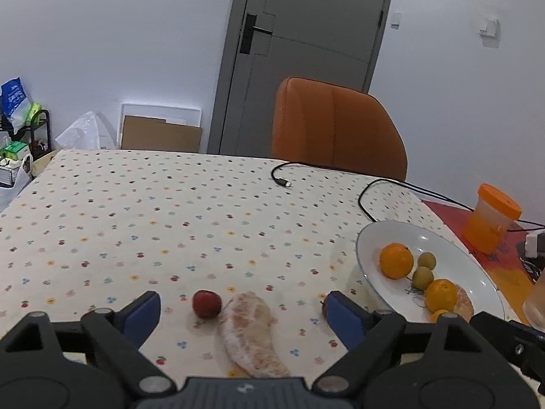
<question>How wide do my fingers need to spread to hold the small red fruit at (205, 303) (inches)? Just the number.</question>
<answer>0.9</answer>
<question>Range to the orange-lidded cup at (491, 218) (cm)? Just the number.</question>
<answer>40.3</answer>
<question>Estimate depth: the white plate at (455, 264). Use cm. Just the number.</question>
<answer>32.8</answer>
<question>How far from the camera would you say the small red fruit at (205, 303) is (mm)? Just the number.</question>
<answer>228</answer>
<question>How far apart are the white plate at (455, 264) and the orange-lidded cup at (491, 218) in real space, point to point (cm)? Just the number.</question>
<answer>18.4</answer>
